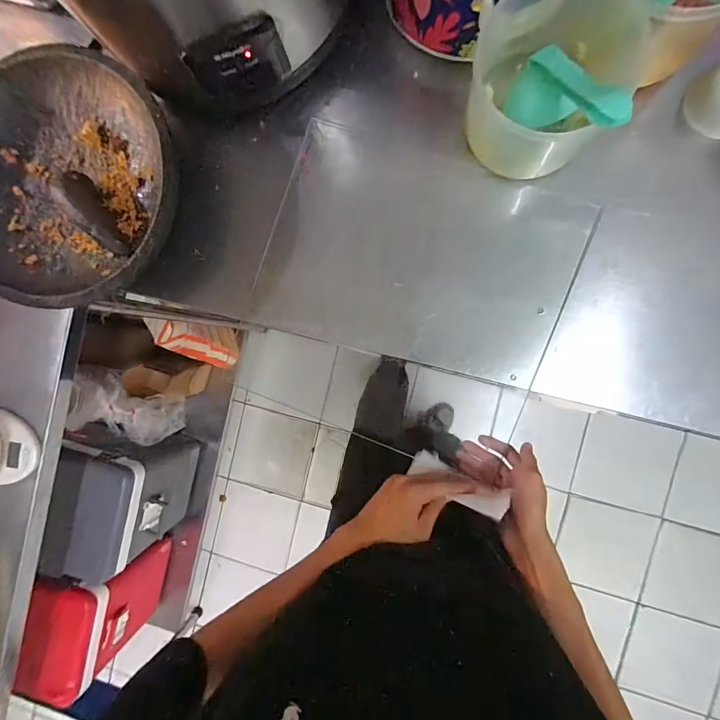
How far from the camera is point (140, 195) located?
1.781ft

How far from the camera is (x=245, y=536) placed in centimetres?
147.6

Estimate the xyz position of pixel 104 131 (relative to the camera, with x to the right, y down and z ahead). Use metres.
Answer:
(-0.365, -0.326, 0.548)

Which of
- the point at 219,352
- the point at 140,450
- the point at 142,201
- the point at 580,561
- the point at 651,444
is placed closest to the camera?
the point at 142,201

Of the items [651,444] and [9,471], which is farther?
[651,444]

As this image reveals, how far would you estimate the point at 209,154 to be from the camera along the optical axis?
561 millimetres

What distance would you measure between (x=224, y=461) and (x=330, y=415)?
44.3 centimetres

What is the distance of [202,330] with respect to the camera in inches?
44.71

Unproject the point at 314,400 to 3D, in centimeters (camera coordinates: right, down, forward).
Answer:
(-17.2, 15.0, 143.7)

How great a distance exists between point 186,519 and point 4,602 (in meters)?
0.722

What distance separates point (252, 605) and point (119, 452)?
2.645ft

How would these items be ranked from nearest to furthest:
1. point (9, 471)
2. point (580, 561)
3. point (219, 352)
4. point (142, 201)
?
point (142, 201)
point (9, 471)
point (219, 352)
point (580, 561)

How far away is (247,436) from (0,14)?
1.218 meters

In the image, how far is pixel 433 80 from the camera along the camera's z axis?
0.546 meters

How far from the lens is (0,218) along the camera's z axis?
0.554 metres

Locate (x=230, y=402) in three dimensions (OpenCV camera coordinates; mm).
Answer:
(-455, 148, 1350)

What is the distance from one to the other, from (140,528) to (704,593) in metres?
1.814

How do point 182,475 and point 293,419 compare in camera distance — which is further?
point 293,419

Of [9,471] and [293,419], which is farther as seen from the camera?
[293,419]

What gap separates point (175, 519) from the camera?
1237 millimetres

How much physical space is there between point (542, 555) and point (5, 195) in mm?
858

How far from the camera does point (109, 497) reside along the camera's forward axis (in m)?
1.037

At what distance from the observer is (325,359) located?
4.663ft
